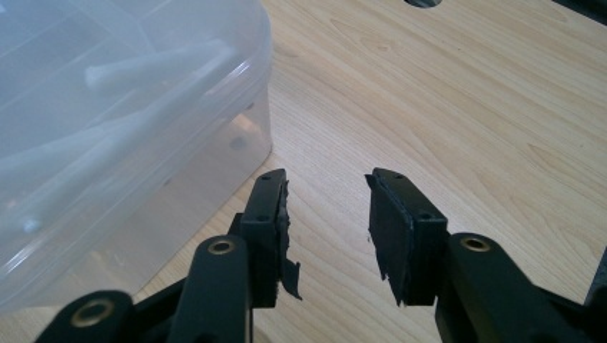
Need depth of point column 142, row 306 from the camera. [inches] Approximately 2.4 inches.
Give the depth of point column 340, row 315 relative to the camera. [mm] Approximately 206 millimetres.
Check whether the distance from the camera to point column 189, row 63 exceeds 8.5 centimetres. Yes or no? Yes.
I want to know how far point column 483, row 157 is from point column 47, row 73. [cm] Approximately 35.0 centimetres.
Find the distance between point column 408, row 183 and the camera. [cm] Approximately 8.9 centimetres.
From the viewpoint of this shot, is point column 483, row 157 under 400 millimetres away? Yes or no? Yes.
